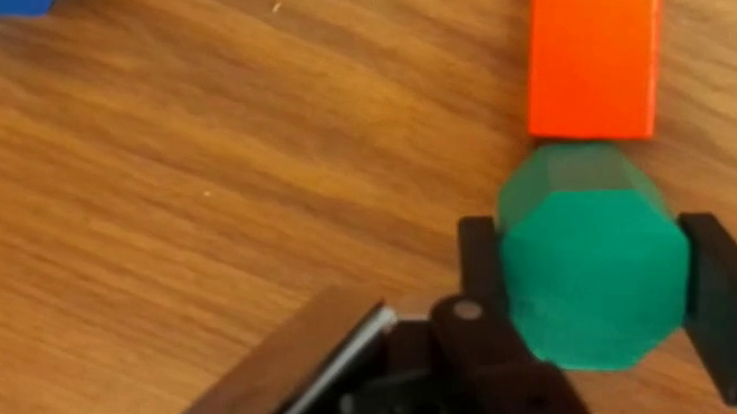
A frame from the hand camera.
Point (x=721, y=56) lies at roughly 20.2 centimeters from the camera.
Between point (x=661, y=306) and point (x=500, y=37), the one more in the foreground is point (x=661, y=306).
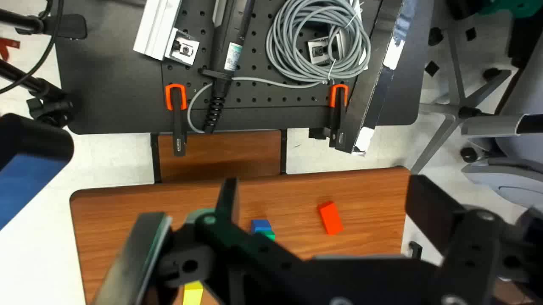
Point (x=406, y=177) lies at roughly 61.5 centimeters from the camera.
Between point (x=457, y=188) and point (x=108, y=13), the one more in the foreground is point (x=108, y=13).
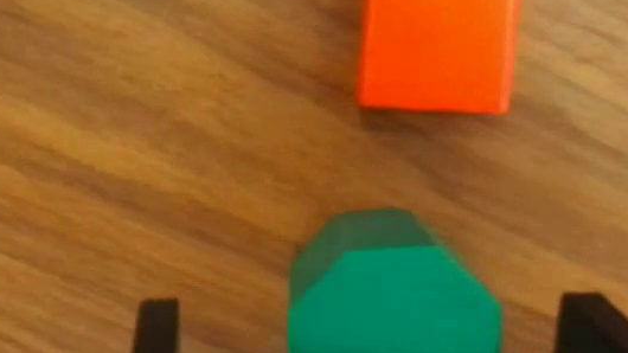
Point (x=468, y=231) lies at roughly 20.5 centimeters from the camera.
